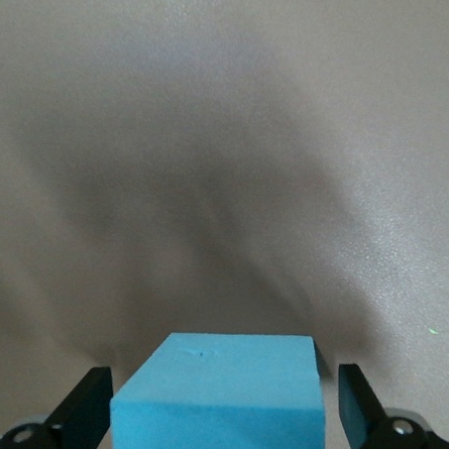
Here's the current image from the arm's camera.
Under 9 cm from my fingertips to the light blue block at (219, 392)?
yes
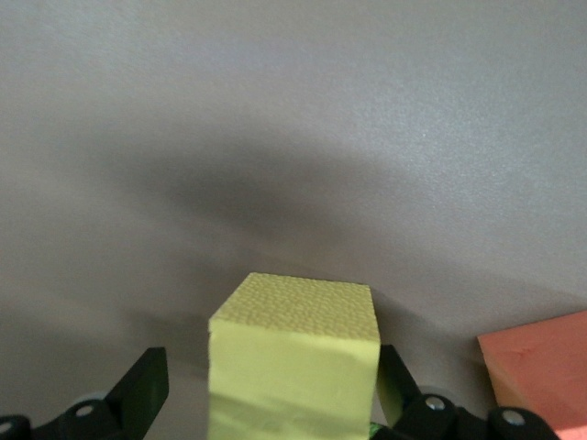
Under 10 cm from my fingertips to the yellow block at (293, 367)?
yes
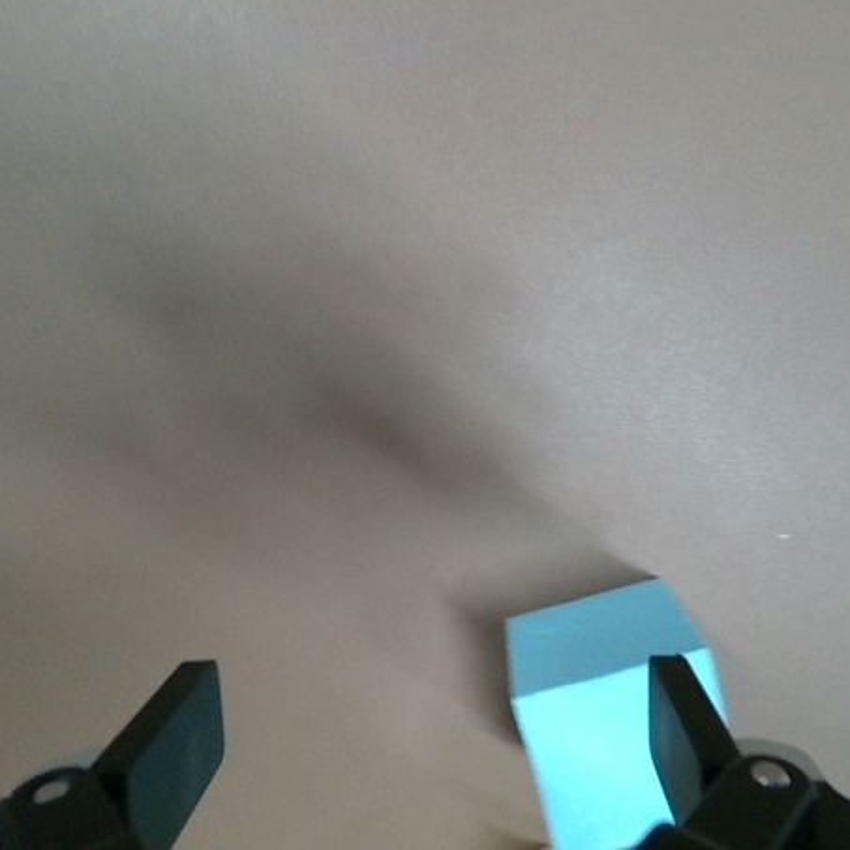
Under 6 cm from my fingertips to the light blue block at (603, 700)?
no
